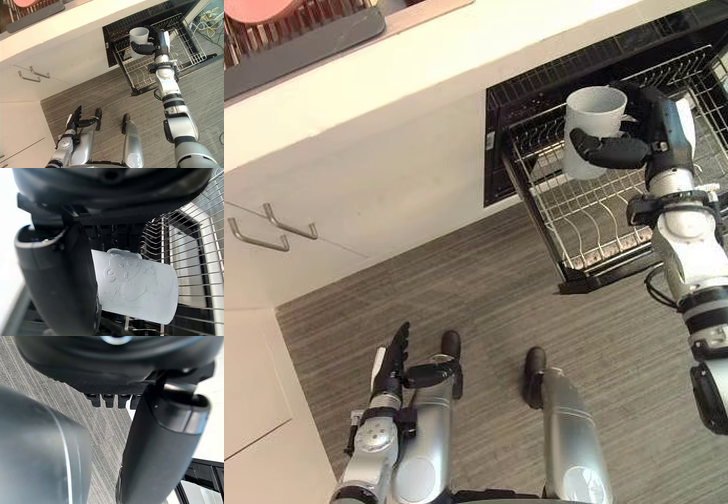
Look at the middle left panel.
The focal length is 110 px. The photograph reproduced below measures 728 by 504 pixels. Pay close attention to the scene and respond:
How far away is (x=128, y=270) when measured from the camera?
11.0 centimetres

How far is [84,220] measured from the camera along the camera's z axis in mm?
66

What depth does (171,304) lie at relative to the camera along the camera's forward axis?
0.10 meters

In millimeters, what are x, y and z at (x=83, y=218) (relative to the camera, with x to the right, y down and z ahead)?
(-18, -21, 62)

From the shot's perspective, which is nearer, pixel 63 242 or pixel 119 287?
pixel 63 242

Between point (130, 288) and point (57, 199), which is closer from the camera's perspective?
point (57, 199)

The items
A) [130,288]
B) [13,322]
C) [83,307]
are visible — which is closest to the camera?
[83,307]

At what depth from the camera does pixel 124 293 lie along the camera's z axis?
10.0 cm

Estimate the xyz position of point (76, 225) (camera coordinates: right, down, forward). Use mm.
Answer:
(-20, -15, 55)

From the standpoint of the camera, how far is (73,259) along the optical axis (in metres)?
0.05

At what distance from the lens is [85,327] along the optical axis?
0.07m

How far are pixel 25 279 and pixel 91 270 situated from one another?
35 mm

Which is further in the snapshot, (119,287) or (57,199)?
(119,287)

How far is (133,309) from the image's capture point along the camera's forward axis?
3.79 inches

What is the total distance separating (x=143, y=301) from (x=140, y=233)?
0.219ft

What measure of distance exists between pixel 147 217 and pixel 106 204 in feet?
0.10

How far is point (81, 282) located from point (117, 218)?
0.04m

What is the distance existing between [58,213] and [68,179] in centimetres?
1.6

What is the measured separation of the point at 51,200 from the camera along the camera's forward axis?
4.6cm

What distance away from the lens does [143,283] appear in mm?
103

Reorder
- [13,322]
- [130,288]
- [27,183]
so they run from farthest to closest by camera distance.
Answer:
[13,322]
[130,288]
[27,183]

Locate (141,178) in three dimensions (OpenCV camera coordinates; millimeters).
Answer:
(11, -29, 41)

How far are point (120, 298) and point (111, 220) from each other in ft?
0.23
